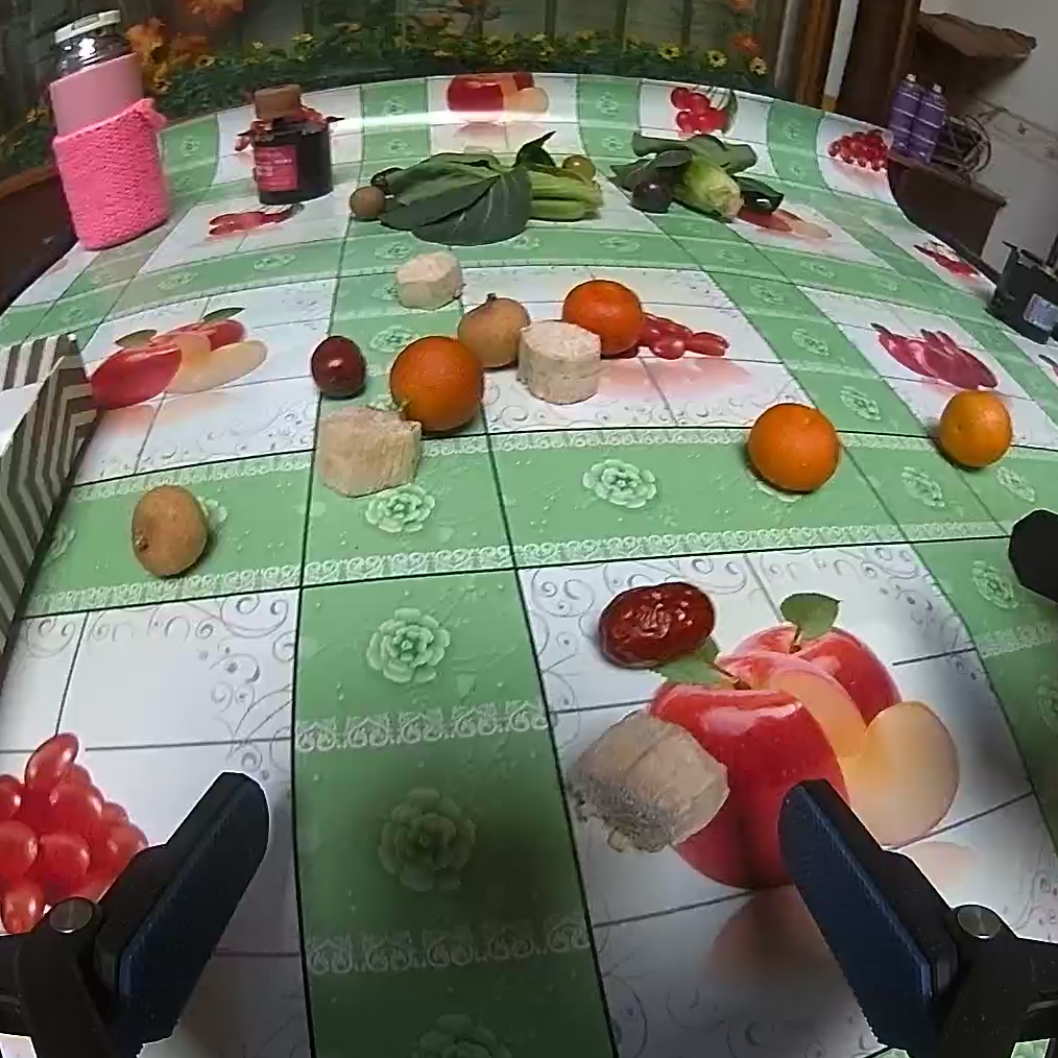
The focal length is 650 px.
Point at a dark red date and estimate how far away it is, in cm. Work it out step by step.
Position in the image: (648, 626)
Opposite edges: (651, 586), (662, 664)
Size in the image = sqrt((662 - 651)**2 + (664 - 586)**2) = 79 px
True size ~ 1.8 cm
Depth = focal length * true size / size in the image = 650 * 1.8 / 79 = 14.8 cm
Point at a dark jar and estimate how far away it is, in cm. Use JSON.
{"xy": [289, 137], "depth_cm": 33.1}
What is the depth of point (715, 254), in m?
0.331
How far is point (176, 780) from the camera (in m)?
0.131
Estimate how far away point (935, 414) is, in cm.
25.0
